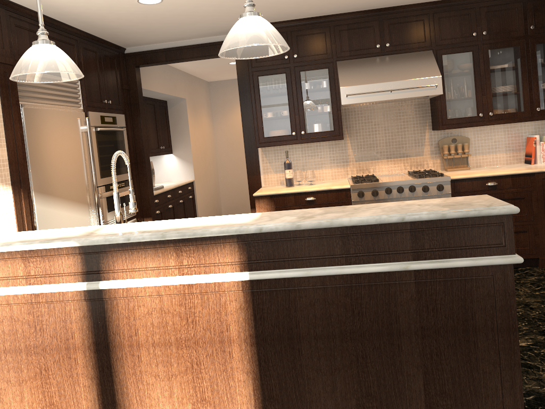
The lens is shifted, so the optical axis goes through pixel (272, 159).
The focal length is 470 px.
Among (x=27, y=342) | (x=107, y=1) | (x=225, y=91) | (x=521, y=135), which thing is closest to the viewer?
(x=27, y=342)

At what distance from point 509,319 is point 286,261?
2.80 ft

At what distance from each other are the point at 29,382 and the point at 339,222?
1492 mm

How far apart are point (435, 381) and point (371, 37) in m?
3.56

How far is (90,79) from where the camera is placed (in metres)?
4.48

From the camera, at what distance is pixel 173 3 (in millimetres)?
3817

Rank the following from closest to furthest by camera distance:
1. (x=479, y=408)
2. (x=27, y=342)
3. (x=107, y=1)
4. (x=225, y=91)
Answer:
(x=479, y=408) < (x=27, y=342) < (x=107, y=1) < (x=225, y=91)

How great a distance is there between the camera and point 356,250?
5.93ft

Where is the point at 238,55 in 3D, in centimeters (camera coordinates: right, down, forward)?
(-16, -49, 221)

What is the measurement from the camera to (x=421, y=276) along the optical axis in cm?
177

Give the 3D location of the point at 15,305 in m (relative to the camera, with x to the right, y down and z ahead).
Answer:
(-1.09, 0.62, 2.00)

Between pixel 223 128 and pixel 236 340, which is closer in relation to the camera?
pixel 236 340

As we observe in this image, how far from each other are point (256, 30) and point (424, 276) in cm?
119

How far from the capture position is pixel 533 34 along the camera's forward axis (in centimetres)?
448

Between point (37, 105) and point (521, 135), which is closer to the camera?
point (37, 105)

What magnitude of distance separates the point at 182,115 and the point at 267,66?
2.84 metres

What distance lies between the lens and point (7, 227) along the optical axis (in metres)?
3.15

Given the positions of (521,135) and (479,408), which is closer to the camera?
(479,408)

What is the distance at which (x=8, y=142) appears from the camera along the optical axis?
3.23 meters

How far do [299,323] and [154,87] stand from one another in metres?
4.70

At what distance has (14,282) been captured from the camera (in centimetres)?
198

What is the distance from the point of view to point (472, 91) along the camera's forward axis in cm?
459

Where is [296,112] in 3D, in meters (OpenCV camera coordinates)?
(0.25, -0.48, 4.80)
